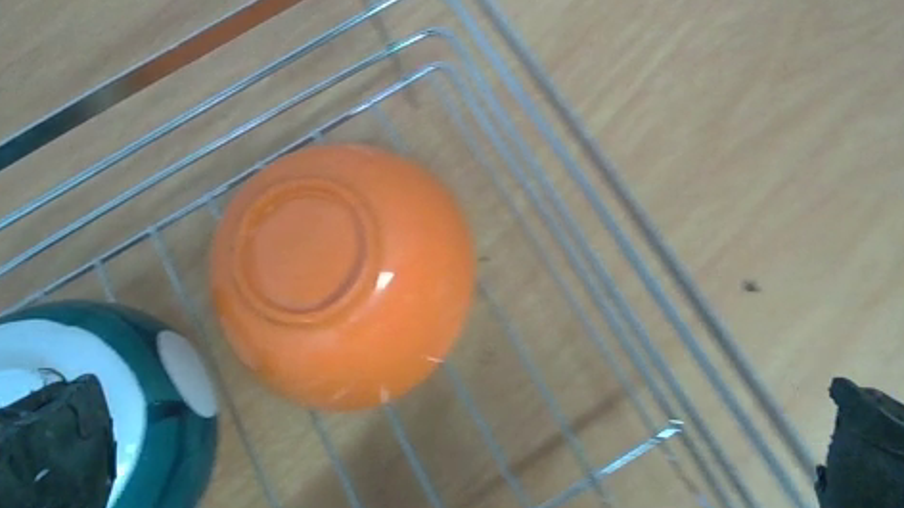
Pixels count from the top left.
The lateral shift required before the jaws line up with the orange bowl located at column 343, row 265 is 0.045 m to the left.
The straight-line distance between the gripper tips and the teal-banded bowl located at column 152, row 378 is 0.227 m.
The camera sees the orange bowl located at column 343, row 265 at a depth of 0.278 m.
